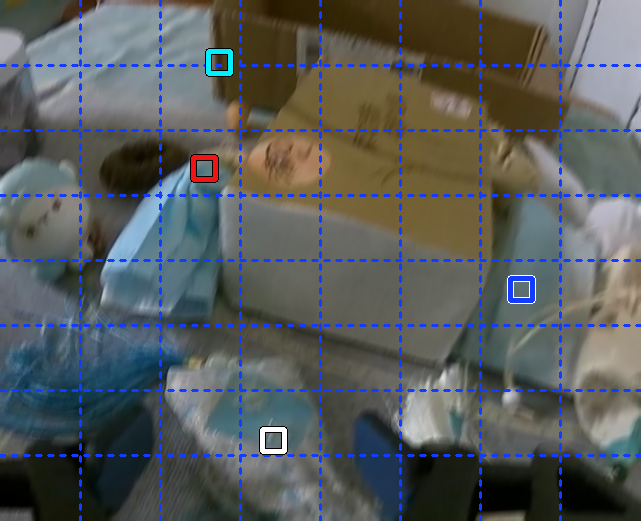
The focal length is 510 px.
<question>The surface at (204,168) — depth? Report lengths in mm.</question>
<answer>217 millimeters</answer>
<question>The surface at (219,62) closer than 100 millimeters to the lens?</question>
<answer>No</answer>
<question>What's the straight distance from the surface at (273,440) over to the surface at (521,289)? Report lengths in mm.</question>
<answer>116 millimeters</answer>
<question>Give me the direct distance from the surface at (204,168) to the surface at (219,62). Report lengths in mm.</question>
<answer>130 millimeters</answer>
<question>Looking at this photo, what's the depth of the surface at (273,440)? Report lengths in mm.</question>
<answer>147 millimeters</answer>
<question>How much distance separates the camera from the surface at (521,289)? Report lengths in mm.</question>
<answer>197 millimeters</answer>
